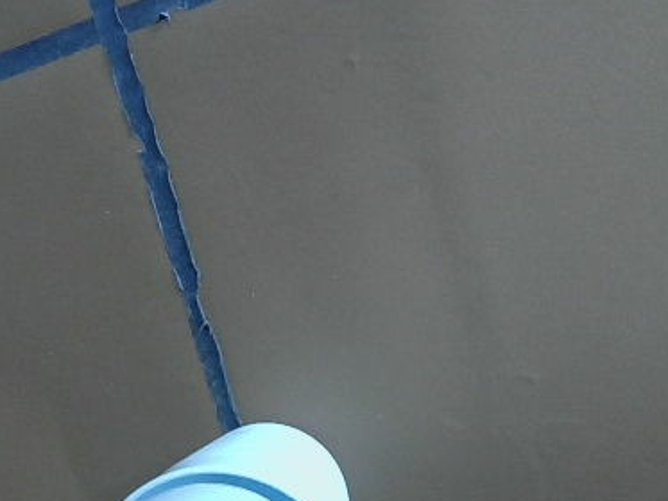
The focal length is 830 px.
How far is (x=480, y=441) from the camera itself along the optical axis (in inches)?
11.68

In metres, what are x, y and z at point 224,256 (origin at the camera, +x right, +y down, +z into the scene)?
(-0.040, 0.002, 0.301)

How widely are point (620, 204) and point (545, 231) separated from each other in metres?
0.03

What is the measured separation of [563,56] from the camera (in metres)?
0.28

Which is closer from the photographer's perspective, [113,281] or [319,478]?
[319,478]

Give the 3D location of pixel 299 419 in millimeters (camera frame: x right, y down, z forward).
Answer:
(-13, 62, 303)

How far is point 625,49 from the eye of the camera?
0.28 meters

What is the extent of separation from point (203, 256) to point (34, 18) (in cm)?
10.9

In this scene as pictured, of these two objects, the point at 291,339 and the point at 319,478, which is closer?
the point at 319,478

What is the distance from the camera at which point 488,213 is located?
291 mm

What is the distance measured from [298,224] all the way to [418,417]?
0.268 feet

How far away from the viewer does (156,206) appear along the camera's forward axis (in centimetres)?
30.3

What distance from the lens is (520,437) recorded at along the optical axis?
0.29 meters

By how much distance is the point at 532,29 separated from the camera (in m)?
0.28

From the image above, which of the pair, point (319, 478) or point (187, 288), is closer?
point (319, 478)

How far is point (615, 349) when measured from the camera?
29.0cm

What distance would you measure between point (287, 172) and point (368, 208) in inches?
1.24

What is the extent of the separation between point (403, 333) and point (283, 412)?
0.05 metres

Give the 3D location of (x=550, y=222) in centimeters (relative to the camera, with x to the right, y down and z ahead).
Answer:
(7.4, -0.9, 28.9)

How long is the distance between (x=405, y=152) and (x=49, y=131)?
132 millimetres

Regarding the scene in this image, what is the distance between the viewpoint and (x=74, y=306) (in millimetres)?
309
